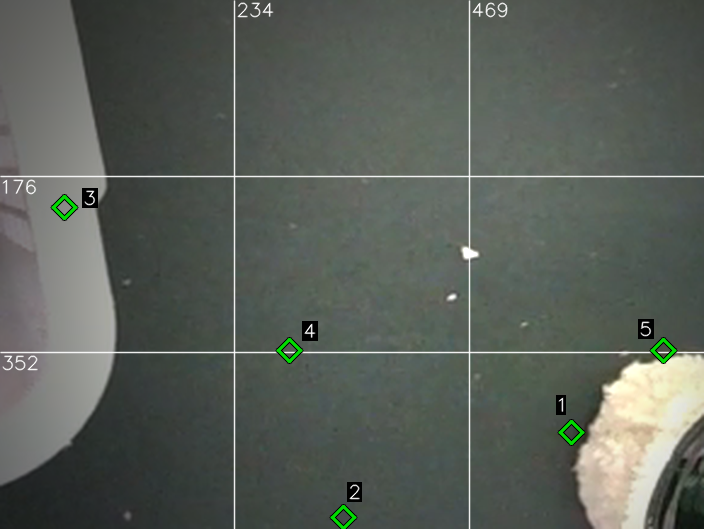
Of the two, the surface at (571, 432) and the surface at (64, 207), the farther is the surface at (571, 432).
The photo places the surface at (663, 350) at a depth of 38.1 centimeters.
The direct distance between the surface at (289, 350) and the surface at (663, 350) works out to 15.4 centimeters.
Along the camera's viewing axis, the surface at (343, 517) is 36.2 centimeters out.
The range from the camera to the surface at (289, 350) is 34.8 centimeters.
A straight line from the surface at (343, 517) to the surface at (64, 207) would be 18.6 centimeters long.
